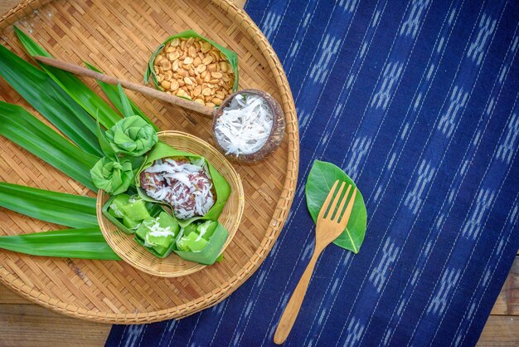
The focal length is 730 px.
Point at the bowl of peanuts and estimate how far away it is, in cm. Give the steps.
Pixel: (194, 69)
Endpoints: (150, 58), (237, 80)
Apparent size = sqrt((237 - 150)^2 + (80 - 58)^2) = 90 px
Actual size ≈ 9.5 cm
Depth = focal length * actual size / apparent size = 730 * 9.5 / 90 = 77.1 cm
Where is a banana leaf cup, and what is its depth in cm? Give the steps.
Pixel: (212, 172)
Endpoints: (146, 158), (225, 204)
Apparent size = sqrt((225 - 146)^2 + (204 - 158)^2) = 91 px
Actual size ≈ 9.1 cm
Depth = focal length * actual size / apparent size = 730 * 9.1 / 91 = 73.0 cm
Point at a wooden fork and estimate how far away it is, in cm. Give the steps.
Pixel: (322, 241)
Endpoints: (277, 344), (350, 184)
Apparent size = sqrt((350 - 277)^2 + (344 - 184)^2) = 176 px
Actual size ≈ 20.1 cm
Depth = focal length * actual size / apparent size = 730 * 20.1 / 176 = 83.4 cm
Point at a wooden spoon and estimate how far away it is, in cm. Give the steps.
Pixel: (188, 105)
Endpoints: (36, 56), (283, 135)
Apparent size = sqrt((283 - 36)^2 + (135 - 56)^2) = 259 px
Actual size ≈ 25.7 cm
Depth = focal length * actual size / apparent size = 730 * 25.7 / 259 = 72.4 cm
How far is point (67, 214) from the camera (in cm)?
77.7
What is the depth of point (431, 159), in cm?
87.8
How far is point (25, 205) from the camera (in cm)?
77.4
